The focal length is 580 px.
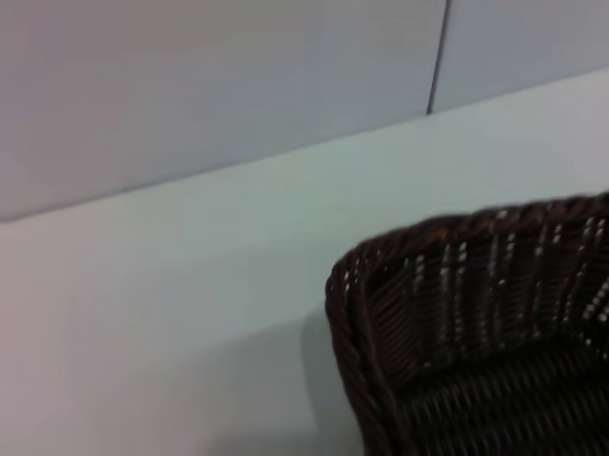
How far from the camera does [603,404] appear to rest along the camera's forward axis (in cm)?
36.1
